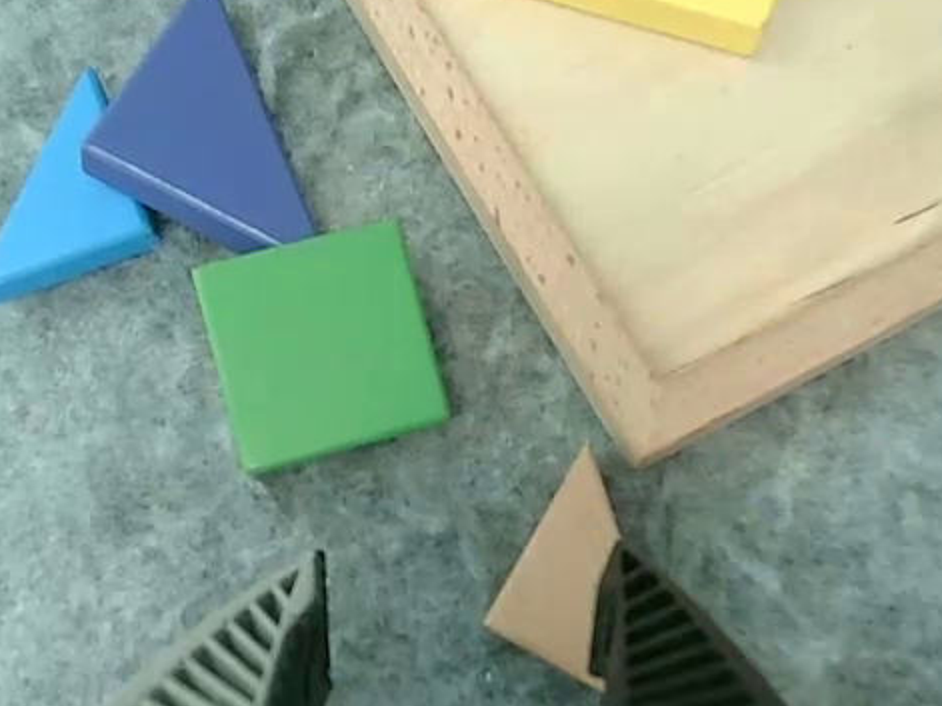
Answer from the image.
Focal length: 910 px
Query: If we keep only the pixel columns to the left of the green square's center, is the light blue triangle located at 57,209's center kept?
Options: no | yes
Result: yes
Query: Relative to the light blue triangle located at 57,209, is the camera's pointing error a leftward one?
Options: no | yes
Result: no
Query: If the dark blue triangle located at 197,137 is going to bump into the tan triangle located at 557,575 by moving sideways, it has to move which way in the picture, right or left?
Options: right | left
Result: right
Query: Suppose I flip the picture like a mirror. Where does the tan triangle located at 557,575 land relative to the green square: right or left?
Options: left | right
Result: left
